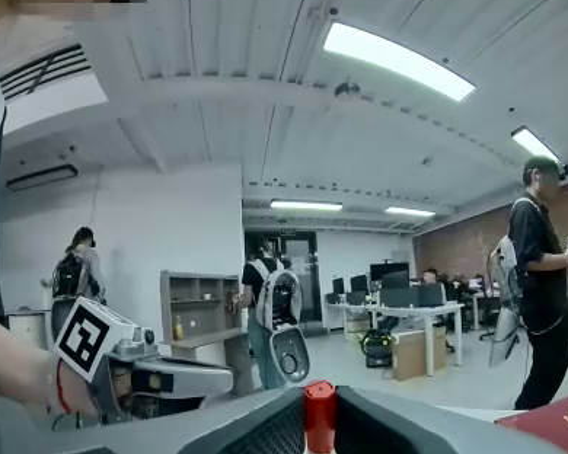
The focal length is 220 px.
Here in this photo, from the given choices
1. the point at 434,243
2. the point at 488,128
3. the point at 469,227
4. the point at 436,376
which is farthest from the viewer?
the point at 434,243

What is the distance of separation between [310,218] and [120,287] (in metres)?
3.352

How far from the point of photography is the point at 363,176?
11.637 ft

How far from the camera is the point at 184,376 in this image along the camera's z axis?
0.571 feet

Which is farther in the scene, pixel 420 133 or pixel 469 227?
pixel 469 227

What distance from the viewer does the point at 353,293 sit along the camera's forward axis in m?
3.516

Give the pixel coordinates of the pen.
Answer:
[319, 421]

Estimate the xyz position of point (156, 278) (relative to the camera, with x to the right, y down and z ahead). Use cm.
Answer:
(-154.2, 55.4, 246.7)

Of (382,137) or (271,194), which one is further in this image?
(271,194)

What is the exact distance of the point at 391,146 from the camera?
2741mm

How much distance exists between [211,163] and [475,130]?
11.197ft

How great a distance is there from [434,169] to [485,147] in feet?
2.843

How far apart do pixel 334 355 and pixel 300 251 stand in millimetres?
2235

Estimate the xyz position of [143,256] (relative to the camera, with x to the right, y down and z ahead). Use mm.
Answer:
(-1715, 293, 2511)

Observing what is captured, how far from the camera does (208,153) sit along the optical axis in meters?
2.876

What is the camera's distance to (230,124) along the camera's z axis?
2437mm

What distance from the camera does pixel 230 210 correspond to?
9.360ft

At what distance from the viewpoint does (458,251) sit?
3.841 metres
